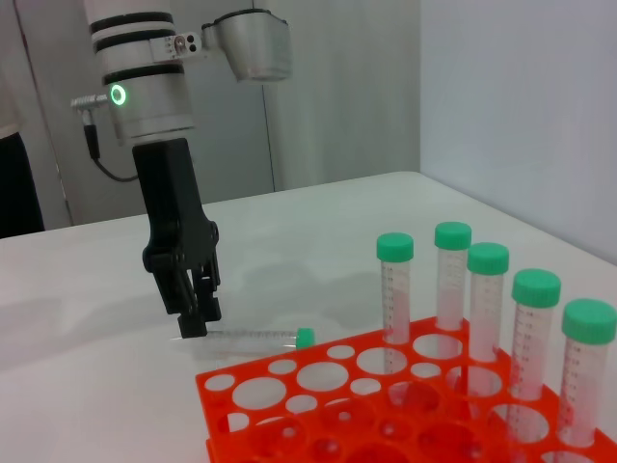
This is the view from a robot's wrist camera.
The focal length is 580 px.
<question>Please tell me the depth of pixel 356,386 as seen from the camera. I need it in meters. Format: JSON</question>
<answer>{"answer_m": 0.356}</answer>
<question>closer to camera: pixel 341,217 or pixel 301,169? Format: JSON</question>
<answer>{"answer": "pixel 341,217"}</answer>
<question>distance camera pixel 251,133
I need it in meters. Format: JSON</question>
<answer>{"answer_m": 1.919}</answer>
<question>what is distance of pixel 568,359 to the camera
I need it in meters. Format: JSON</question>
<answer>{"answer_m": 0.260}</answer>
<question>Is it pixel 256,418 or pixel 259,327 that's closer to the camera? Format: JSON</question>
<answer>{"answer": "pixel 256,418"}</answer>
